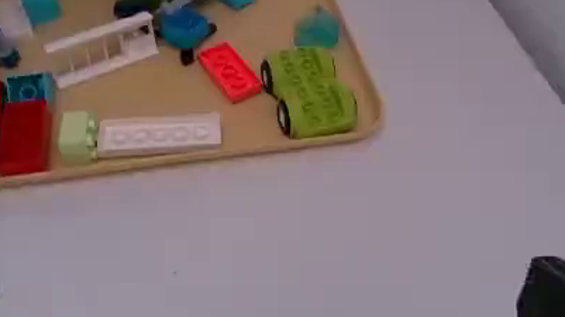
[INFO] the wheel at (285, 120) ahead of fingertips along the gripper's axis (inches): 12.5
[INFO] the wheel at (285, 120) lateral side vs the fingertips: right
